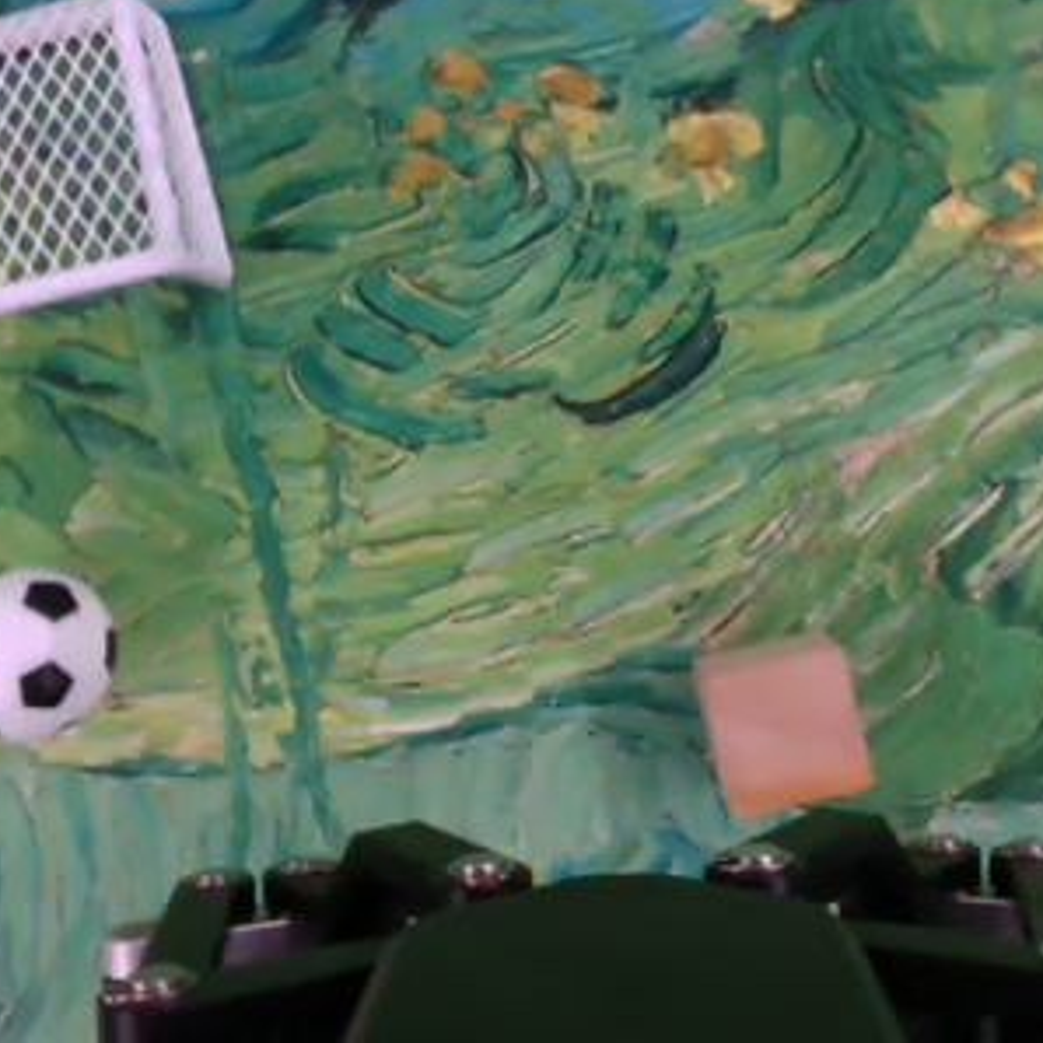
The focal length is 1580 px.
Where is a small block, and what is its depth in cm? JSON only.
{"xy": [792, 761], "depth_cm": 33.0}
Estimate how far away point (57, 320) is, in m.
0.35
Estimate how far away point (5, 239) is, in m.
0.34
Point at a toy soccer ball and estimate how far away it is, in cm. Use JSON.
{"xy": [22, 642], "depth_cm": 31.8}
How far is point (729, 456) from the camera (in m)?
0.36
